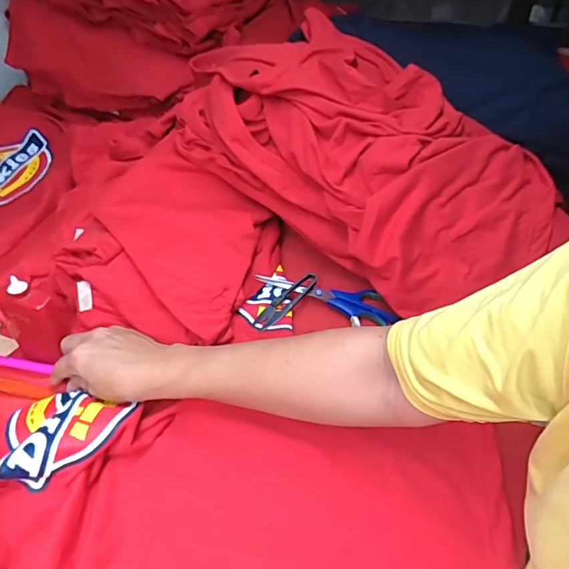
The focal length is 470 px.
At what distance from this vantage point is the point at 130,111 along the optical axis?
83.7cm

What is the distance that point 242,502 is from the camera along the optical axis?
425 millimetres

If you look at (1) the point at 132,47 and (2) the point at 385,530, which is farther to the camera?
(1) the point at 132,47

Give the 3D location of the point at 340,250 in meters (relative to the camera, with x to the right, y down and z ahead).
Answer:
(0.070, -0.042, 0.579)

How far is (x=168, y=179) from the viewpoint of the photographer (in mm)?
590

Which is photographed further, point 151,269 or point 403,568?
point 151,269

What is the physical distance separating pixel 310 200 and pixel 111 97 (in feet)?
1.54

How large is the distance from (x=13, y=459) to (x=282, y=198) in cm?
38.4

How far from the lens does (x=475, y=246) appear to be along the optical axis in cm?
53.7

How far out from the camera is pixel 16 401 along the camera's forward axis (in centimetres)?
47.6

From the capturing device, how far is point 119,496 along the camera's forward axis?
415 mm

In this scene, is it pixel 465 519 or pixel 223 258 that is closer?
pixel 465 519

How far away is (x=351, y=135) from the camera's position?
0.54m

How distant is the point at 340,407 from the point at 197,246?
24.8 cm

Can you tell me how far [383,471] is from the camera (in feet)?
1.44

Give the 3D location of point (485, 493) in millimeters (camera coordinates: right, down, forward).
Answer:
(180, 186, 422)

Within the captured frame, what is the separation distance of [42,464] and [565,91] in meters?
0.79

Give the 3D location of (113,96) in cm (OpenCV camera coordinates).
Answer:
(-29.4, -32.5, 80.7)

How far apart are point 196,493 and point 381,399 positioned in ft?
0.62

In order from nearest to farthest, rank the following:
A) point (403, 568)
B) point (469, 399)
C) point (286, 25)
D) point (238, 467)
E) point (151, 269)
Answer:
point (469, 399) → point (403, 568) → point (238, 467) → point (151, 269) → point (286, 25)

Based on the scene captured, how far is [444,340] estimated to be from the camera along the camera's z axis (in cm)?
31.8

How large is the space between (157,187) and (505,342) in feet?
1.46

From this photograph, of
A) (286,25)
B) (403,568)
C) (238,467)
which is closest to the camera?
(403,568)
